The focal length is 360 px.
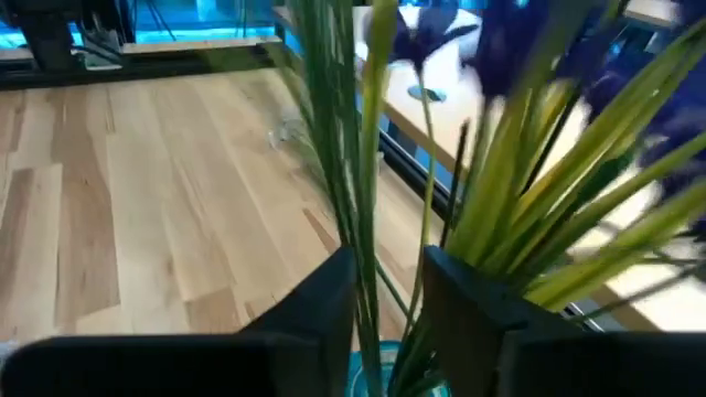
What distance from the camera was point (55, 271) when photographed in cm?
30.3

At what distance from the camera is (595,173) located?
99mm

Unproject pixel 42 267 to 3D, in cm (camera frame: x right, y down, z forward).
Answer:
(-27.4, 5.8, 30.5)

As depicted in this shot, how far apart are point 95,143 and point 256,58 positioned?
1.143 feet

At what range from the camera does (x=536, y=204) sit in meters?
0.103

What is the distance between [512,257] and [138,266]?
0.326 metres

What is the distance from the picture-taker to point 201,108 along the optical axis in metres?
0.544

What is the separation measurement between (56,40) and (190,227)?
41.2cm

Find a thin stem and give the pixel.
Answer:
(370, 238)

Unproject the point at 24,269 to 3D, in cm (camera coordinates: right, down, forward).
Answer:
(-28.5, 6.0, 30.1)

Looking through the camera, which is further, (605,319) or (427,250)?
(605,319)

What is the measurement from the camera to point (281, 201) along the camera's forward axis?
16.01 inches

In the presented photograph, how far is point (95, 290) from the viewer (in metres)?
0.294

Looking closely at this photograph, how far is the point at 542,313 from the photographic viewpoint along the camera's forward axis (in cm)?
6.5

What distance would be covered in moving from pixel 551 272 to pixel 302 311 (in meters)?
0.078

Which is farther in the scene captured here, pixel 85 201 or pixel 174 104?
pixel 174 104

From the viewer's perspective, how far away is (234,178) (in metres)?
0.427

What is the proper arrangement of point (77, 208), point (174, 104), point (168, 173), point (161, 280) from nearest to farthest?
point (161, 280) < point (77, 208) < point (168, 173) < point (174, 104)
